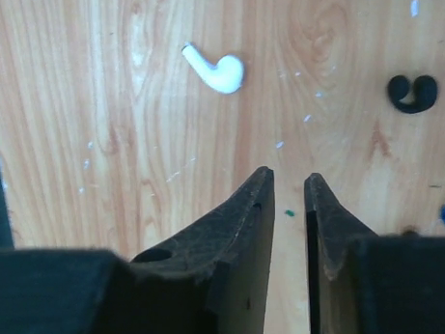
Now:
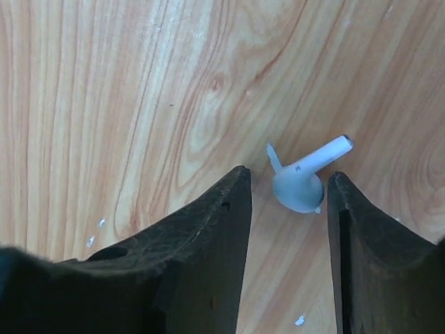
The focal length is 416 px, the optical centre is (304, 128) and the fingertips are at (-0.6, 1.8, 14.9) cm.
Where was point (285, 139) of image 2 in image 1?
[196, 34]
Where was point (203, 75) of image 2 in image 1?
[125, 4]
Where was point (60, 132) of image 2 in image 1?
[41, 79]
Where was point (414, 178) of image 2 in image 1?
[295, 37]
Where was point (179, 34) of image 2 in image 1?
out of view
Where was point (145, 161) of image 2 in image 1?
[106, 83]
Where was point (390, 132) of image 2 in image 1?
[264, 7]
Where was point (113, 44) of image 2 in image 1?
[59, 2]
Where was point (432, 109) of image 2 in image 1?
out of view
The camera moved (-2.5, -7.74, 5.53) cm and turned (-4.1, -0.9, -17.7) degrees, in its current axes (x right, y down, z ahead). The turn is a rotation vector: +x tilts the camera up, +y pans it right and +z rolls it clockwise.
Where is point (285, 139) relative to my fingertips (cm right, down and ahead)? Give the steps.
In image 1: (196, 34)
Lens distortion: small
Without the rotation = (196, 34) rotated by (4.1, 0.9, 17.7) degrees = (239, -25)
Parallax in y = -25 − 139 = -164 px
Pixels from centre = -25 − 128 = -153 px
Depth = (focal length × move down − pixels from centre × move ahead) / parallax = (416 × (-7.74) − (-153) × 5.53) / (-164) = (-3219.84 − (-846.09)) / (-164) = -2373.75 / (-164) = 14.5 cm
Right of the camera = (x − centre x) × depth / focal length = (285 − 304) × 14.5 / 416 = -0.7 cm
Down from the camera = (y − centre y) × depth / focal length = (139 − 128) × 14.5 / 416 = 0.4 cm
Offset = (right, down, depth) − fingertips = (-0.7, 0.4, 14.5) − (-0.6, 1.8, 14.9) = (-0.1, -1.4, -0.4) cm
If I closed now, would that point be between the fingertips? maybe
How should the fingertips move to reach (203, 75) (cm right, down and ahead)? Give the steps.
In image 1: (125, 4)
Lens distortion: small
Without the rotation = (125, 4) rotated by (4.1, 0.9, 17.7) degrees = (179, -77)
Parallax in y = -77 − 75 = -152 px
Pixels from centre = -77 − 128 = -205 px
Depth = (focal length × move down − pixels from centre × move ahead) / parallax = (416 × (-7.74) − (-205) × 5.53) / (-152) = (-3219.84 − (-1133.65)) / (-152) = -2086.19 / (-152) = 13.7 cm
Right of the camera = (x − centre x) × depth / focal length = (203 − 304) × 13.7 / 416 = -3.3 cm
Down from the camera = (y − centre y) × depth / focal length = (75 − 128) × 13.7 / 416 = -1.7 cm
Offset = (right, down, depth) − fingertips = (-3.3, -1.7, 13.7) − (-0.6, 1.8, 14.9) = (-2.7, -3.5, -1.2) cm
If I closed now, would that point be between the fingertips? no
